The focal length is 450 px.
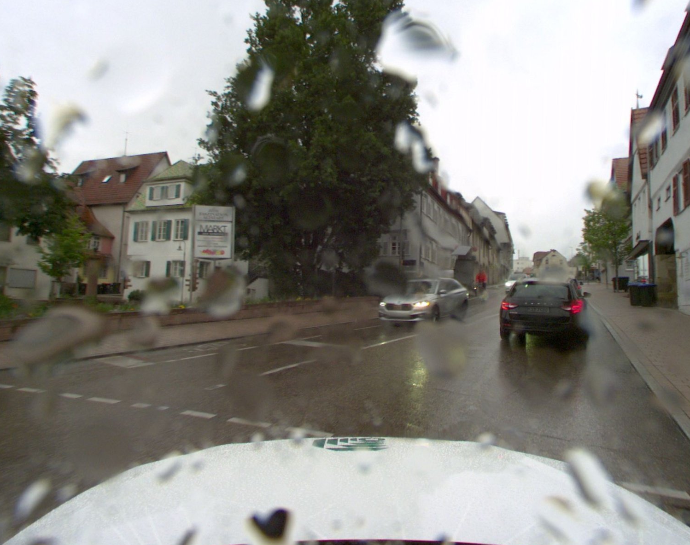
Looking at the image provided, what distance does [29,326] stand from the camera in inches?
401

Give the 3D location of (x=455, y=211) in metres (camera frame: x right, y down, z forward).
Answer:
(10.52, -5.75, 42.64)

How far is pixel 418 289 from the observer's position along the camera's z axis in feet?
51.8

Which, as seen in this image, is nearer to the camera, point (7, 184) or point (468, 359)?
point (468, 359)

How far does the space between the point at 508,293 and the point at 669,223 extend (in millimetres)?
14324

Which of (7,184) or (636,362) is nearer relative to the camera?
(636,362)

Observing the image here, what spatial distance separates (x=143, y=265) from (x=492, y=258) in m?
51.7

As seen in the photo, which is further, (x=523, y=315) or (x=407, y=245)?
(x=407, y=245)

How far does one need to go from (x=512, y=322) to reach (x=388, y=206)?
39.2 ft

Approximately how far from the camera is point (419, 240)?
1131 inches

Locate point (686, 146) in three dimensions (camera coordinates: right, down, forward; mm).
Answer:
(11796, -4293, 15442)

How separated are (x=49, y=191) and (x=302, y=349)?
28.3 ft

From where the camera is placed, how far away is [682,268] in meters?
16.9

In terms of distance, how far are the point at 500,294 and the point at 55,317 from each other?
402 inches

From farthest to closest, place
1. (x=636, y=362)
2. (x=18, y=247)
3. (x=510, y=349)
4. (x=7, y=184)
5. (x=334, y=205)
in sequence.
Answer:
1. (x=18, y=247)
2. (x=334, y=205)
3. (x=7, y=184)
4. (x=510, y=349)
5. (x=636, y=362)

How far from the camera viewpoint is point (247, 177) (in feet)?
64.4

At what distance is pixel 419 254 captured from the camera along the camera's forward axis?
28.6 m

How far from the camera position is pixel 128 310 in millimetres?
13191

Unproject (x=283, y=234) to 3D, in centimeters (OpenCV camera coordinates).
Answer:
(-291, -173, 2088)

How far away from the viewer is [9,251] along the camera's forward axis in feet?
95.3

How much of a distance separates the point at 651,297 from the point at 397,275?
13522mm

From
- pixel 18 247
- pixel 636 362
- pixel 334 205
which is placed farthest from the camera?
pixel 18 247

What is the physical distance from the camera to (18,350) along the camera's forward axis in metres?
8.93
